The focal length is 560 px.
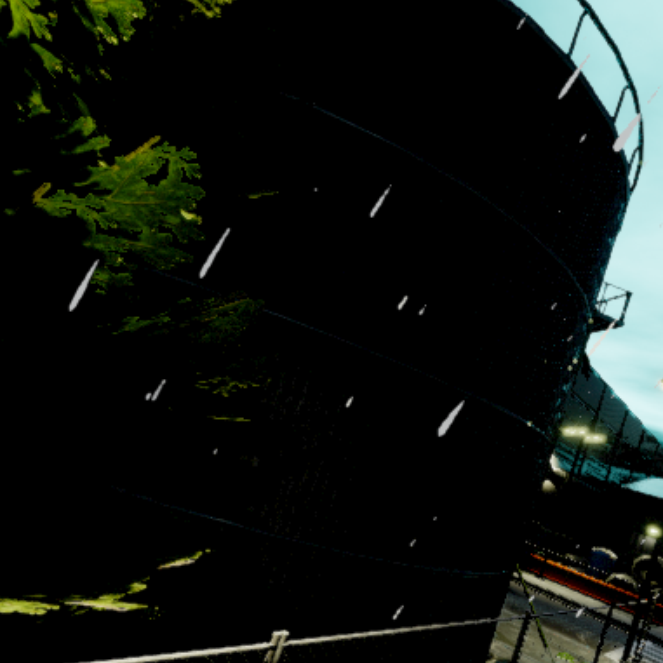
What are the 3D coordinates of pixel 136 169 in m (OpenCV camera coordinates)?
(-1.27, -1.02, 3.80)

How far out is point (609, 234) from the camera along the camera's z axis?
13.1m

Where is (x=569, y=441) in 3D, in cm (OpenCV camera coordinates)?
(1741, 824, 3993)

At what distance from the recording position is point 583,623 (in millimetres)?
24758

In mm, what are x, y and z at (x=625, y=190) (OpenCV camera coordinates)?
(6792, -3126, 13420)

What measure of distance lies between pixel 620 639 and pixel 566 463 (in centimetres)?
1732

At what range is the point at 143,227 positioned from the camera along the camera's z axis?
4271 millimetres

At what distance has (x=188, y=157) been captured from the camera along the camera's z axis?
12.6 ft

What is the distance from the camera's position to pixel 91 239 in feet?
11.2

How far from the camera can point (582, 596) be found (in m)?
32.7

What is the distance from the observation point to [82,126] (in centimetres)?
333

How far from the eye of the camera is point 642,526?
130 ft

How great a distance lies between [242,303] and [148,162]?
127cm

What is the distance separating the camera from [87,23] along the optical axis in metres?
3.78
